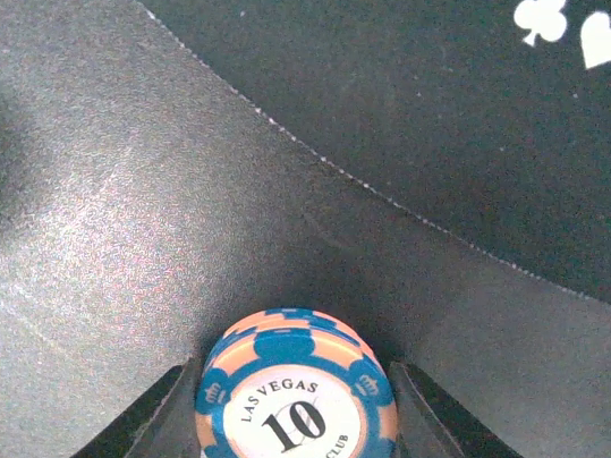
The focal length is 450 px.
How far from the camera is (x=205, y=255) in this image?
9.1cm

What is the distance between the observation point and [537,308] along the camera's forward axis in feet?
0.301

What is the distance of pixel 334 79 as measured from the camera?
7.9 cm

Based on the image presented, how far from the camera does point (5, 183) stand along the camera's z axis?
89 millimetres

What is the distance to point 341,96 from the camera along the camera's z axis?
0.263 ft

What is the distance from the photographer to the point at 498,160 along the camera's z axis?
82 millimetres

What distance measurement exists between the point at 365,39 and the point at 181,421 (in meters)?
0.075

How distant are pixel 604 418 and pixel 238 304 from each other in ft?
0.271

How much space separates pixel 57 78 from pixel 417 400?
8.8cm

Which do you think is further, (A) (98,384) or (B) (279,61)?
(A) (98,384)

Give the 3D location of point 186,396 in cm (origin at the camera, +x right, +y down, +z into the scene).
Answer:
(-2.2, 3.1, 8.1)

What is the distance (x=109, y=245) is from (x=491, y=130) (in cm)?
7.8

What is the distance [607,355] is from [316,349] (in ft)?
0.202

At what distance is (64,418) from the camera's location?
0.104 m

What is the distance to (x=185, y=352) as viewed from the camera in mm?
97

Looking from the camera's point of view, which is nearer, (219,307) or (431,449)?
(431,449)

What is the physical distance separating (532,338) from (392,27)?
0.068 meters

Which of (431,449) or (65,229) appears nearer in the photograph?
(431,449)

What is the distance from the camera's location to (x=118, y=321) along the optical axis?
0.315 ft

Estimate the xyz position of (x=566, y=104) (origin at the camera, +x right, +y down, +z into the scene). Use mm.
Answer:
(45, -22, 79)

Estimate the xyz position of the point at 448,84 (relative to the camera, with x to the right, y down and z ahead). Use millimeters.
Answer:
(25, -25, 79)
